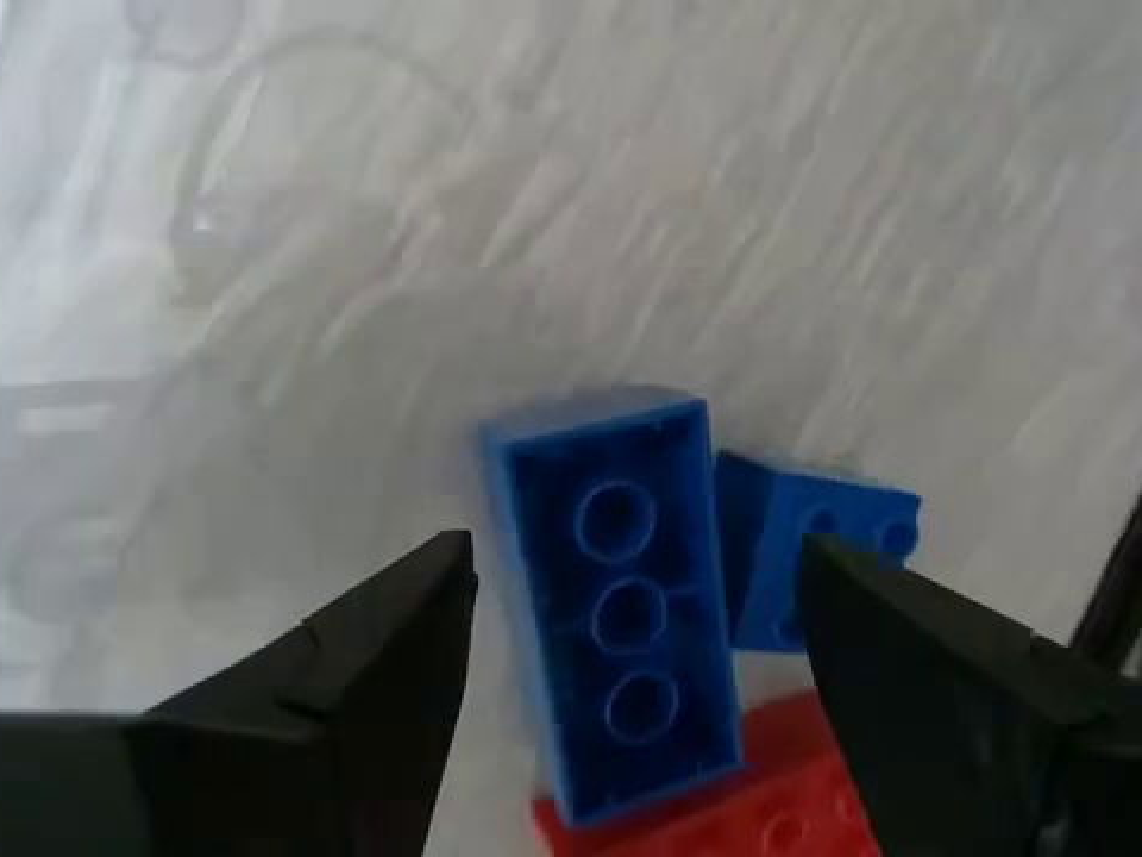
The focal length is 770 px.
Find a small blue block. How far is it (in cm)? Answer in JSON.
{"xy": [595, 463], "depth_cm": 11.8}
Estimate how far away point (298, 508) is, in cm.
12.3
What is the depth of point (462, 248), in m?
0.123
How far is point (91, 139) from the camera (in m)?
0.105
